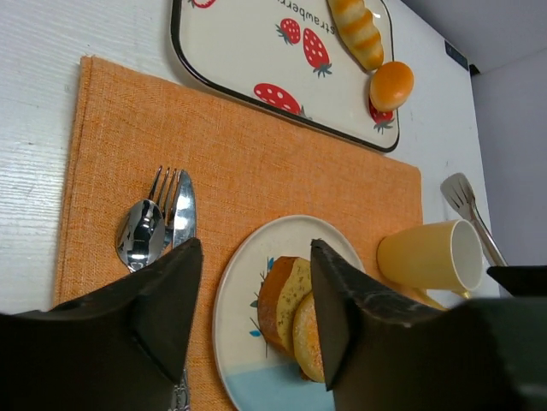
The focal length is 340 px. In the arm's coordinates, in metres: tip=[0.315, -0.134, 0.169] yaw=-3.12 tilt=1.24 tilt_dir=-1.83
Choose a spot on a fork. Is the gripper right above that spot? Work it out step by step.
Fork: at (167, 235)
Spot straight below the gripper: (146, 267)
Gap right in the image ≈ 0.014 m
Gap up in the image ≈ 0.026 m
Image right, in the arm's axes = (cos(yaw), sin(yaw)) = (cos(-3.12), sin(-3.12)) = (-1.000, -0.022)
Image up, in the arm's axes = (-sin(yaw), cos(yaw)) = (0.022, -1.000)
Move = gap right × image right + gap up × image up = 0.014 × (-1.000, -0.022) + 0.026 × (0.022, -1.000) = (-0.013, -0.026) m
Goal = tip + move = (0.315, -0.134) + (-0.013, -0.026) = (0.302, -0.160) m
Distance to move = √((-0.013)² + (-0.026)²) = 0.029 m
Lined up (within 0.02 m)? 0.029 ≥ 0.02, so no
